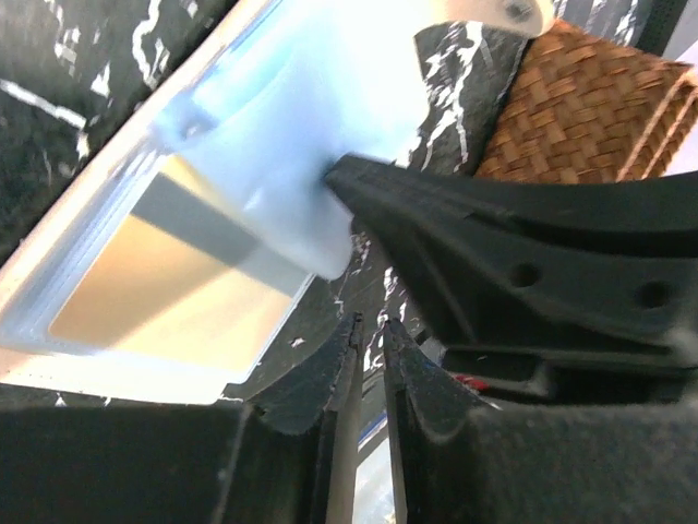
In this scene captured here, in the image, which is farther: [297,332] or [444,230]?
[297,332]

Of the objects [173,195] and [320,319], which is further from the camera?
[320,319]

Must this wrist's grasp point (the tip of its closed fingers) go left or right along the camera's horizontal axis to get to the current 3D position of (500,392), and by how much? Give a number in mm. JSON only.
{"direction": "right", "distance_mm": 43}

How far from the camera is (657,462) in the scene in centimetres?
3.0

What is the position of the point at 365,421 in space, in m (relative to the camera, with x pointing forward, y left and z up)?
(0.401, -0.015, -0.136)

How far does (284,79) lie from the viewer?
13.9 centimetres

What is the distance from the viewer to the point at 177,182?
13.2 centimetres

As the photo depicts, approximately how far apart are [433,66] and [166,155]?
126 mm

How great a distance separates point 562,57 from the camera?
0.809 ft

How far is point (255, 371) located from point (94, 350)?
8.8cm

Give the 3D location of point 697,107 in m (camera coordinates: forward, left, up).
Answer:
(0.260, -0.203, 0.090)

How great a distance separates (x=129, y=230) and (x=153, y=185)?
0.014 m

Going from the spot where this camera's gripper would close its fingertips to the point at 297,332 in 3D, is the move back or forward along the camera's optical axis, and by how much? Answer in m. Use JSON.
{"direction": "forward", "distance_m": 0.085}

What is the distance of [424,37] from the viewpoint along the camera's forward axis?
0.186 metres

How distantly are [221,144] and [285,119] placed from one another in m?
0.022

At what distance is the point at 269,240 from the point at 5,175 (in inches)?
3.16

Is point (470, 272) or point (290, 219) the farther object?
point (290, 219)

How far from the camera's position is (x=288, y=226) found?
0.171 meters

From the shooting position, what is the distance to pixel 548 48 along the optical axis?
0.250 meters

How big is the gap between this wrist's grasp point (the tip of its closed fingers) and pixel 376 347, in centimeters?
18.0

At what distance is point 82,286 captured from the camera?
5.10 inches

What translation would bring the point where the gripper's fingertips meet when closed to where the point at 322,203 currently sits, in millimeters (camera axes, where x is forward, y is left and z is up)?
(29, 17, 41)

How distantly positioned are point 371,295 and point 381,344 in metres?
0.067

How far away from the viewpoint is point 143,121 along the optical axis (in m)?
0.118

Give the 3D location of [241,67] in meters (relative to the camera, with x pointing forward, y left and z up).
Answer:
(0.127, 0.028, 0.052)

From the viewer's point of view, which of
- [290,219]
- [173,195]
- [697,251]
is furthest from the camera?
[290,219]

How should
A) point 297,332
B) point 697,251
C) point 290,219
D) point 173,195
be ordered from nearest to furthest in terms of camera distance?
point 697,251
point 173,195
point 290,219
point 297,332
